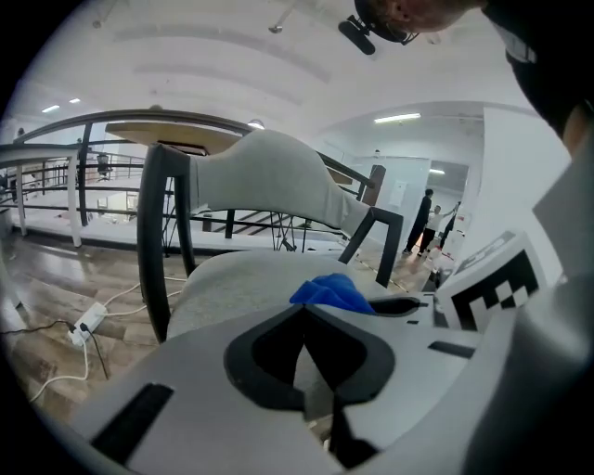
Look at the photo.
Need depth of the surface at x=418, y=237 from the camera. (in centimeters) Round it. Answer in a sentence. Looking through the camera, the surface at x=418, y=237 is about 286 cm away.
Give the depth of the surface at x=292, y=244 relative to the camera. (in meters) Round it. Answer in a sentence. Along the camera's viewing axis, the surface at x=292, y=244 is 0.96 m out.
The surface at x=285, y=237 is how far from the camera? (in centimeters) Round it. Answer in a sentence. In camera coordinates, the surface at x=285, y=237 has a depth of 104 cm.
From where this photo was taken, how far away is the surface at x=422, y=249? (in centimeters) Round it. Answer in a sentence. From where the picture was taken, the surface at x=422, y=249 is about 315 cm away.
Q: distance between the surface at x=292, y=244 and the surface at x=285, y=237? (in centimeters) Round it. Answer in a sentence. The estimated distance from the surface at x=285, y=237 to the surface at x=292, y=244 is 11 cm.
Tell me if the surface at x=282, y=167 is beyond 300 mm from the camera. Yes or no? yes
